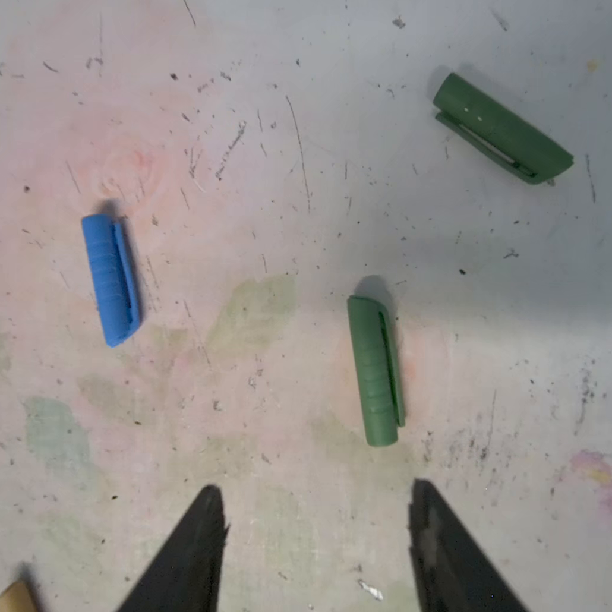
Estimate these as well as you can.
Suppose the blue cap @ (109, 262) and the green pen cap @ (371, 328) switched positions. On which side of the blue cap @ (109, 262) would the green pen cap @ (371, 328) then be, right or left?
left
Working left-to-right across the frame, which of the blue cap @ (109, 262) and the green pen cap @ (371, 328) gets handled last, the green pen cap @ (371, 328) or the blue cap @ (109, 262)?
the green pen cap
